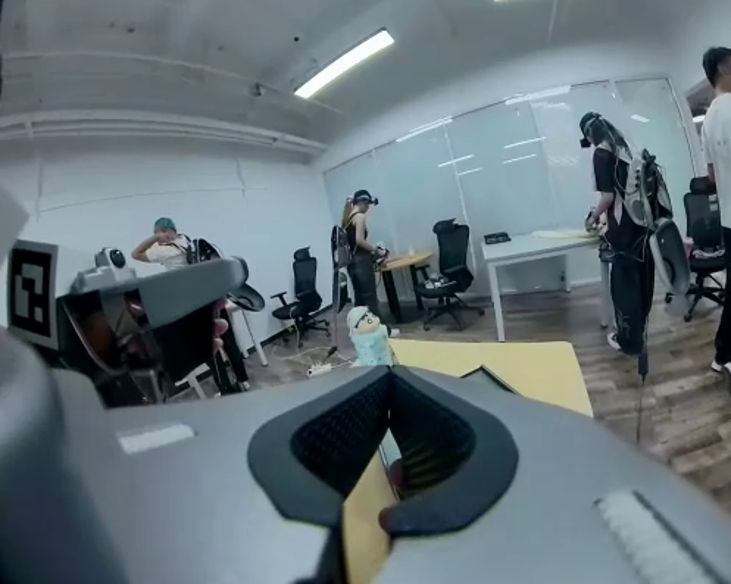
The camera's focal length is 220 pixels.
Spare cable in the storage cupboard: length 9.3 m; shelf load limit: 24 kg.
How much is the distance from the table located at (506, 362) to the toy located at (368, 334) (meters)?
About 0.34 m.

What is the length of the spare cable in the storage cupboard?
The spare cable is 9.3 m long.

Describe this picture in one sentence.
A wide-angle view past a grey gripper shows a room with glass panels, tables and black office chairs, where several people stand, some wearing headgear and backpacks.

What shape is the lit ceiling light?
A long, narrow rectangle

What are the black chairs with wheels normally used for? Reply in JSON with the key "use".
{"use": "sitting at a desk or table"}

